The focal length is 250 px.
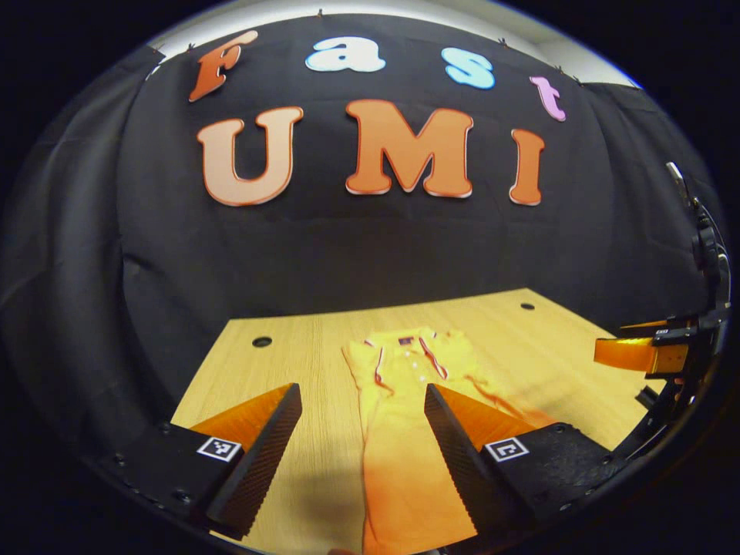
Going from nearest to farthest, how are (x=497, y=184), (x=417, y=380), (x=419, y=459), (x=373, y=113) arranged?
(x=419, y=459) → (x=417, y=380) → (x=373, y=113) → (x=497, y=184)

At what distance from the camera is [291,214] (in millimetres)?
638

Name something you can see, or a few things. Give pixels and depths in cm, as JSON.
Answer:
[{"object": "orange polo shirt", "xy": [408, 432], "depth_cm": 32.2}, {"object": "wooden table", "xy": [301, 362], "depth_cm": 53.5}]

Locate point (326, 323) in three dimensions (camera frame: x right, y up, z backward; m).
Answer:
(-0.133, -0.159, -0.733)

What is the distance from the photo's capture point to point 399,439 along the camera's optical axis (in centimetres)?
30.6

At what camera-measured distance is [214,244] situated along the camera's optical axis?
0.62 meters

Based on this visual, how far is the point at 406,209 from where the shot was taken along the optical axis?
2.245 ft

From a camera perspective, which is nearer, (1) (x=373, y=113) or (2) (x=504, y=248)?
(1) (x=373, y=113)

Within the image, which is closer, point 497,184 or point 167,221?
point 167,221

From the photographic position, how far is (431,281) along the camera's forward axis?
79.5 cm

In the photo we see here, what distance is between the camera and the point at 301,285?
2.379ft

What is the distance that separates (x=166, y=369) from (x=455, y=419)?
0.88 m

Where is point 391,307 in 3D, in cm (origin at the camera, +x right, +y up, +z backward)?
(7.1, -11.5, -81.4)

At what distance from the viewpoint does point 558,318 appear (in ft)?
2.15

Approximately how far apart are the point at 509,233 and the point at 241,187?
0.89 meters

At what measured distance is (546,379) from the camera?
39.4 cm

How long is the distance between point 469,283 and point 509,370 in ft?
1.42

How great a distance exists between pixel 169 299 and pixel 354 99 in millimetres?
899
